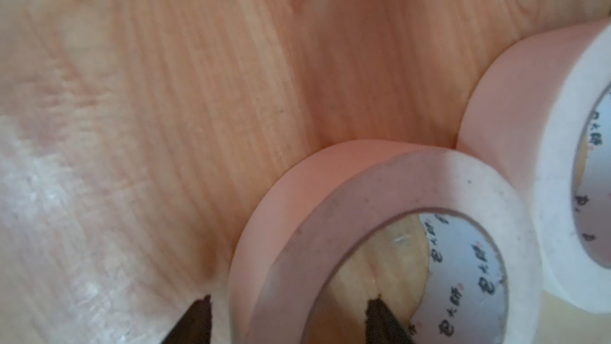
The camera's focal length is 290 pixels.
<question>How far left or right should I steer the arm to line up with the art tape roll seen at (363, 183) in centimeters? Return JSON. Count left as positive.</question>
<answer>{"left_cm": -2.2}</answer>
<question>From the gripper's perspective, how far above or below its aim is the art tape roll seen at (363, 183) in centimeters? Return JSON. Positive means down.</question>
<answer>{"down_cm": -4.5}</answer>
